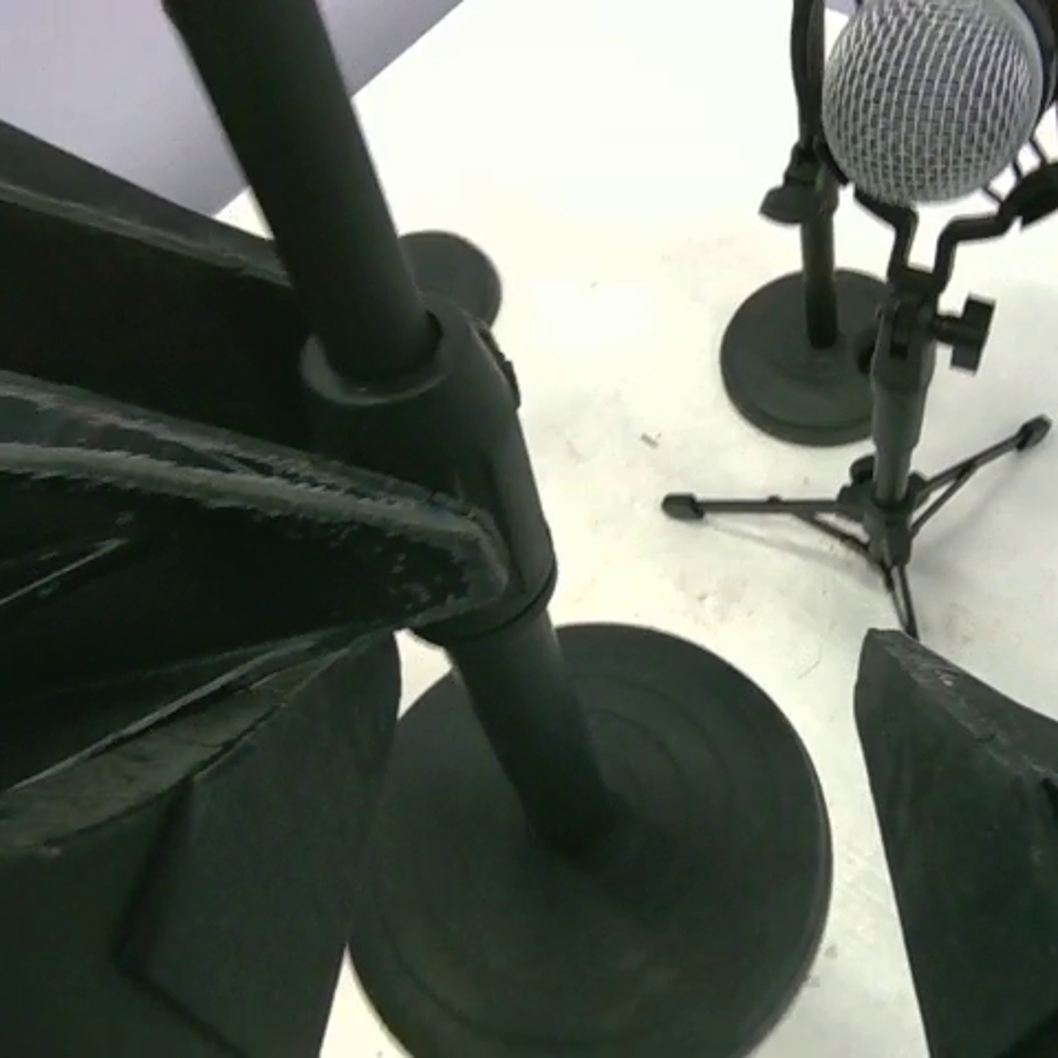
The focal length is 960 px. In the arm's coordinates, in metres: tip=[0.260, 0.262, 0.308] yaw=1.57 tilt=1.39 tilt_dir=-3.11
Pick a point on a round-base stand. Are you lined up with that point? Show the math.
Round-base stand: at (629, 948)
Spot straight below the gripper: (695, 778)
Gap right in the picture ≈ -0.015 m
Gap up in the picture ≈ -0.036 m
Picture right, in the arm's axes = (cos(yaw), sin(yaw)) = (cos(1.57), sin(1.57)) = (0.001, 1.000)
Picture up, in the arm's axes = (-sin(yaw), cos(yaw)) = (-1.000, 0.001)
Move = gap right * picture right + gap up * picture up = -0.015 * (0.001, 1.000) + (-0.036) * (-1.000, 0.001) = (0.036, -0.015) m
Target = tip + move = (0.260, 0.262) + (0.036, -0.015) = (0.296, 0.247) m
Length of the move = sqrt(0.036^2 + (-0.015)^2) = 0.039 m
Lined up (within 0.02 m)? 0.039 >= 0.02, so no
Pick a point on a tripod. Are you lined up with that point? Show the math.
Tripod: at (889, 497)
Spot straight below the gripper: (695, 778)
Gap right in the picture ≈ 0.067 m
Gap up in the picture ≈ 0.153 m
Picture right, in the arm's axes = (cos(yaw), sin(yaw)) = (cos(1.57), sin(1.57)) = (0.001, 1.000)
Picture up, in the arm's axes = (-sin(yaw), cos(yaw)) = (-1.000, 0.001)
Move = gap right * picture right + gap up * picture up = 0.067 * (0.001, 1.000) + 0.153 * (-1.000, 0.001) = (-0.153, 0.067) m
Target = tip + move = (0.260, 0.262) + (-0.153, 0.067) = (0.107, 0.329) m
Length of the move = sqrt((-0.153)^2 + 0.067^2) = 0.167 m
Lined up (within 0.02 m)? 0.167 >= 0.02, so no
